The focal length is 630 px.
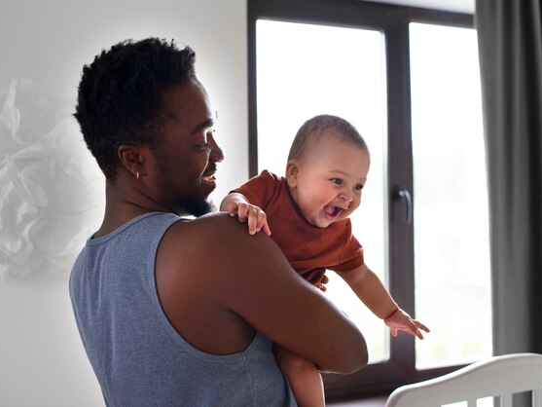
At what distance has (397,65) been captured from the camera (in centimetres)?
272

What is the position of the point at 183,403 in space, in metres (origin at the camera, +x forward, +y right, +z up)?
(0.97, -0.13, -0.31)

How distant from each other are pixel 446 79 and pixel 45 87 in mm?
1792

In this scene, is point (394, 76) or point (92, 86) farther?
point (394, 76)

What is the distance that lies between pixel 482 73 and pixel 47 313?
73.5 inches

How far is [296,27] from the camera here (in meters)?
2.56

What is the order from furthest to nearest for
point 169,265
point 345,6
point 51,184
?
point 345,6, point 51,184, point 169,265

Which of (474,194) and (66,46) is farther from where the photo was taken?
(474,194)

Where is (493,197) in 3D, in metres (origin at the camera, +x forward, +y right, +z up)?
(2.56, 0.90, 0.03)

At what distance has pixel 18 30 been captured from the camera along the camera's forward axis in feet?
6.47

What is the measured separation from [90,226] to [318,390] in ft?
3.78

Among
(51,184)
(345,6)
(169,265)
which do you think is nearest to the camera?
(169,265)

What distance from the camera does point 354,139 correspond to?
1.38 meters

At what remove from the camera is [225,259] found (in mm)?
907

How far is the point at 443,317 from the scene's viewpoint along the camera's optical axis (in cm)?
294

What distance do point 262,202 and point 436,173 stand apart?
5.64 feet

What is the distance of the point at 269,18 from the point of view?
2.47 meters

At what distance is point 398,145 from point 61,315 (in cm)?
154

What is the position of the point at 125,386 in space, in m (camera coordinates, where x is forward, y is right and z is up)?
(1.00, -0.23, -0.29)

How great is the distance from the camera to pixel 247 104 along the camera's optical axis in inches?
90.5

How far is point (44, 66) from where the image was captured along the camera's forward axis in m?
2.00

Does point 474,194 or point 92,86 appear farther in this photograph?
point 474,194

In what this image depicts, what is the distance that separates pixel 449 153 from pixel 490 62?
1.68ft
